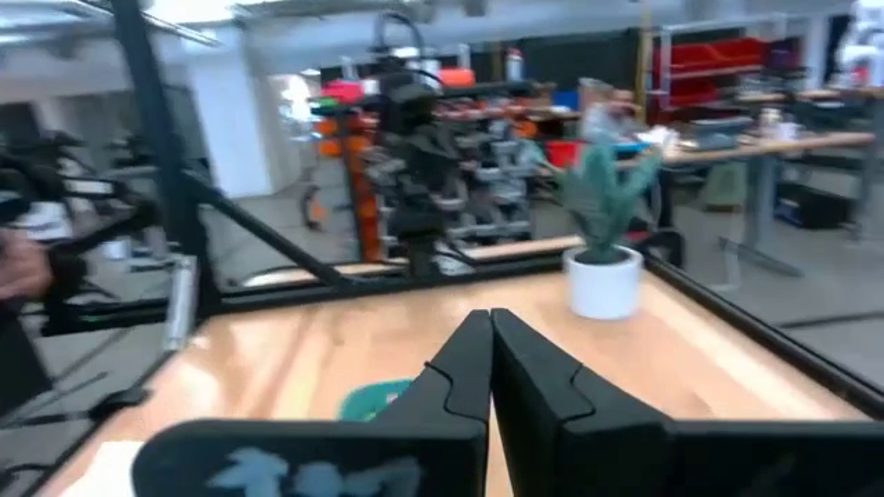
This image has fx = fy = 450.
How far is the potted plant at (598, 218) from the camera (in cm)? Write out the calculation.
Real span ≈ 22.5 cm
Endpoints: (583, 315), (611, 142)
Apparent span = √((611 − 583)² + (315 − 142)²) = 175 px
Distance = focal length × real span / apparent span = 450 × 22.5 / 175 = 57.9 cm
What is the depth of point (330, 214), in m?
2.808
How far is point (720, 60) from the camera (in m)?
3.658
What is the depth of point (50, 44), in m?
4.026
